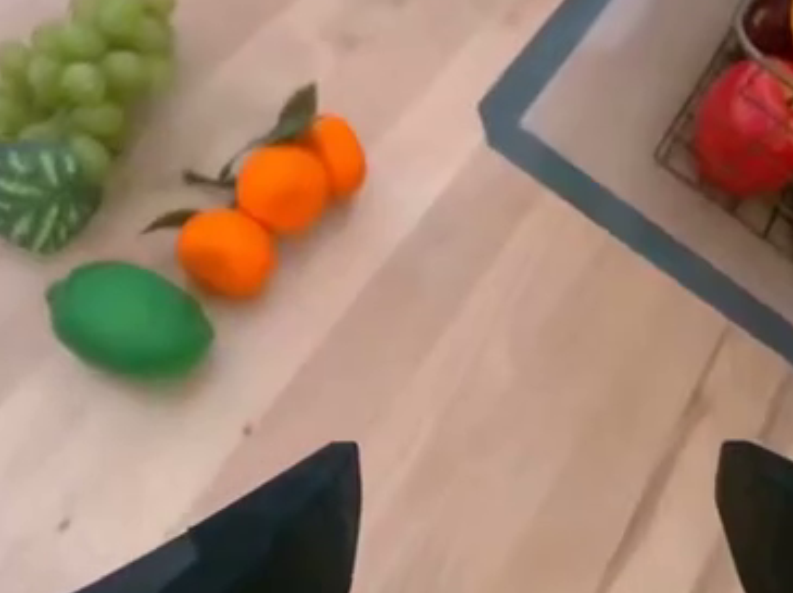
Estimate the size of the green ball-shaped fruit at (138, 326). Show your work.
Physical size ~ 6.5 cm
Edges: (56, 285), (201, 358)
Size in the image = sqrt((201 - 56)**2 + (358 - 285)**2) = 162 px
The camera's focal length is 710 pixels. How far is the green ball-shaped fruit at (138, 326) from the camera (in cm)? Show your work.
Distance from the camera = focal length * physical size / size in the image = 710 * 6.5 / 162 = 28.5 cm
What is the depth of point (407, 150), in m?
0.408
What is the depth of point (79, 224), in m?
0.326
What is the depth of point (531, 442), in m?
0.374
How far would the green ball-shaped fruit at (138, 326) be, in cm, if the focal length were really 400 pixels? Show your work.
Distance from the camera = focal length * physical size / size in the image = 400 * 6.5 / 162 = 16.0 cm
